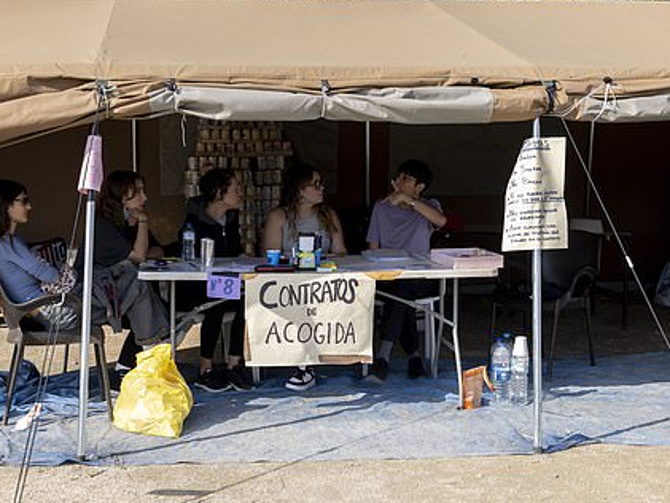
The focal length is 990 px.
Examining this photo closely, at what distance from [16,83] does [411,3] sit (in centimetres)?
314

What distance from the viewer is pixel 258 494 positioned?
165 inches

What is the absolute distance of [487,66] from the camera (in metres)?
4.99

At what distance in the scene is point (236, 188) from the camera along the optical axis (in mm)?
5967

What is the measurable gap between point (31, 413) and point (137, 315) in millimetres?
819

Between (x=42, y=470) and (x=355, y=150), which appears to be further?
(x=355, y=150)

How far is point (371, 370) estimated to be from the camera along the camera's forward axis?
6140 millimetres

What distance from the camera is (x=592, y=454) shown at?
188 inches

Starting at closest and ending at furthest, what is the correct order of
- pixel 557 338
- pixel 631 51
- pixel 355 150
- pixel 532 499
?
pixel 532 499, pixel 631 51, pixel 557 338, pixel 355 150

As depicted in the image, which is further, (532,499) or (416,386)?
(416,386)

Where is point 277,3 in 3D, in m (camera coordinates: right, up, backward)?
(-0.39, 1.67, -6.66)

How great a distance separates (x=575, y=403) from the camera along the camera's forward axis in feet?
18.5

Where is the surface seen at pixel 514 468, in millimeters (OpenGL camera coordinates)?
(818, -989, -4558)

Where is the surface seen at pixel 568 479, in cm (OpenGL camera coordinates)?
(103, -101, -443)

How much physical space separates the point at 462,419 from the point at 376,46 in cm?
205

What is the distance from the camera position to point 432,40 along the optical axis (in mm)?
5597

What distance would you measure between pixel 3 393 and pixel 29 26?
2.10 m

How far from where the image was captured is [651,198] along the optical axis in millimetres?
9610

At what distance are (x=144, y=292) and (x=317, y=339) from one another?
1.10 metres

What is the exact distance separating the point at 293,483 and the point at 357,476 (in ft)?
0.96

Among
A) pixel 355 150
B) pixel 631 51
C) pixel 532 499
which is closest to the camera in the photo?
pixel 532 499

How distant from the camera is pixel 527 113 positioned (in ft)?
15.8
